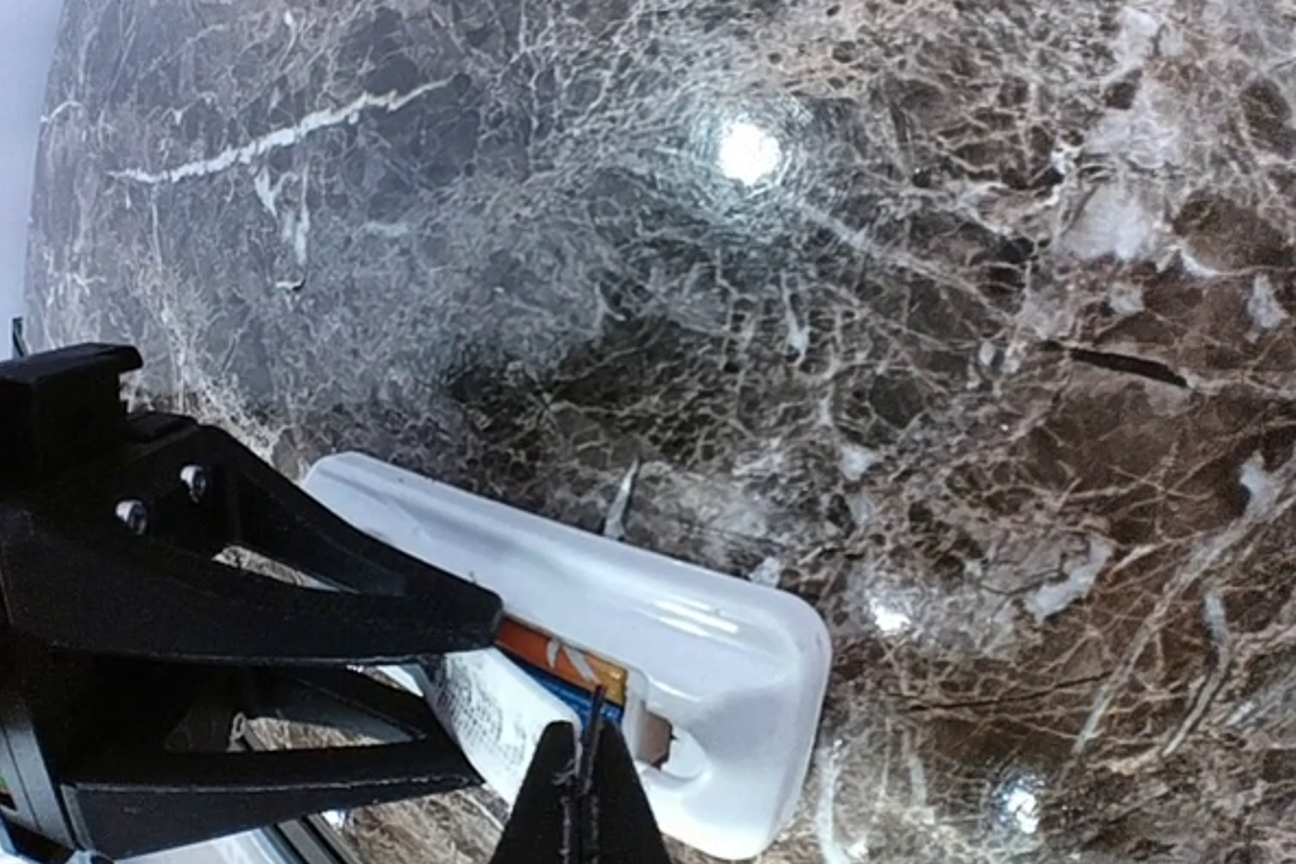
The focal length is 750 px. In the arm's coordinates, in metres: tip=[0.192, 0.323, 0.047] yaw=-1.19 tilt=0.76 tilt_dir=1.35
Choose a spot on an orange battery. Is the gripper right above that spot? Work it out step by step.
Orange battery: at (526, 642)
Going straight down, the gripper lands at: (663, 694)
Offset right in the image ≈ -0.026 m
Offset up in the image ≈ 0.003 m
Image right, in the arm's axes = (cos(yaw), sin(yaw)) = (cos(-1.19), sin(-1.19)) = (0.372, -0.928)
Image up, in the arm's axes = (-sin(yaw), cos(yaw)) = (0.928, 0.372)
Move = offset right × image right + offset up × image up = -0.026 × (0.372, -0.928) + 0.003 × (0.928, 0.372) = (-0.007, 0.025) m
Goal = tip + move = (0.192, 0.323) + (-0.007, 0.025) = (0.185, 0.348) m
Distance to move = √((-0.007)² + 0.025²) = 0.026 m
Lined up (within 0.02 m)? 0.026 ≥ 0.02, so no
